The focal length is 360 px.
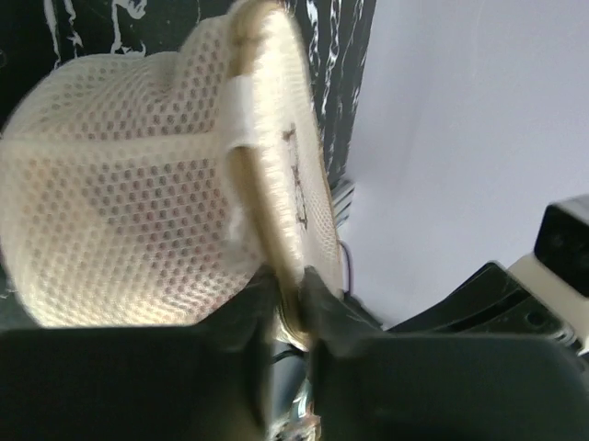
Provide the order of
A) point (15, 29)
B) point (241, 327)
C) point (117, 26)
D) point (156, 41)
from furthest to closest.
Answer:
point (156, 41) → point (117, 26) → point (15, 29) → point (241, 327)

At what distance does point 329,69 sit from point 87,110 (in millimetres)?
351

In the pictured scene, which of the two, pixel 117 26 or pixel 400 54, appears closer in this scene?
pixel 117 26

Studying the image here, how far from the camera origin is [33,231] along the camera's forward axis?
131 millimetres

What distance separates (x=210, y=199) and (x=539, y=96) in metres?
0.52

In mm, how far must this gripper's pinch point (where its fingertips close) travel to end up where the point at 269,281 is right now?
32

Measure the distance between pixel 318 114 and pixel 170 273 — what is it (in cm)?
35.4

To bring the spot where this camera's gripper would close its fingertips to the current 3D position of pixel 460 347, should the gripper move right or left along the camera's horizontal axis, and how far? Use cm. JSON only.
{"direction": "right", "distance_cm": 1.7}

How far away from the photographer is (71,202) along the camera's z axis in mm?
129

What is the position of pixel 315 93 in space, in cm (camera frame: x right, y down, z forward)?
(2.3, -15.2, 41.7)

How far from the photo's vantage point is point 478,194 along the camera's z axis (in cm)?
57.5

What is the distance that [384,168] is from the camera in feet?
2.09

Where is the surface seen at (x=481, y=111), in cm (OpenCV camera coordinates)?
(27.1, -16.4, 51.8)

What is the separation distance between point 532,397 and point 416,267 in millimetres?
704

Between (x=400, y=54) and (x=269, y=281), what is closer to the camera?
(x=269, y=281)

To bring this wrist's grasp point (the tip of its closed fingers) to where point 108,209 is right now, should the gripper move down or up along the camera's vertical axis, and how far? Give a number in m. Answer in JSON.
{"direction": "up", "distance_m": 0.024}

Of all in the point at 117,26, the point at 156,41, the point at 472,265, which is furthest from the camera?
the point at 472,265

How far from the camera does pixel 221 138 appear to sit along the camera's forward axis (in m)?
0.12

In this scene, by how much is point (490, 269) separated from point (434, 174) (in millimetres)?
421

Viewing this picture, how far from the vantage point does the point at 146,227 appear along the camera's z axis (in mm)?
132

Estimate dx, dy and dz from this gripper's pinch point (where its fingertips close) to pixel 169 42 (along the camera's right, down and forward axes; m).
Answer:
(-0.077, -0.133, 0.074)

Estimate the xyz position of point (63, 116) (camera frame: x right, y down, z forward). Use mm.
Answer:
(-84, -39, 128)

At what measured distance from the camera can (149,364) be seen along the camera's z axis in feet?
0.11

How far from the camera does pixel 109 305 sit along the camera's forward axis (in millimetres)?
138

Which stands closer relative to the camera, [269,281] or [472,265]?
[269,281]

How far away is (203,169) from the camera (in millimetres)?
127

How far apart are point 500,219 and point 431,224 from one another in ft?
0.36
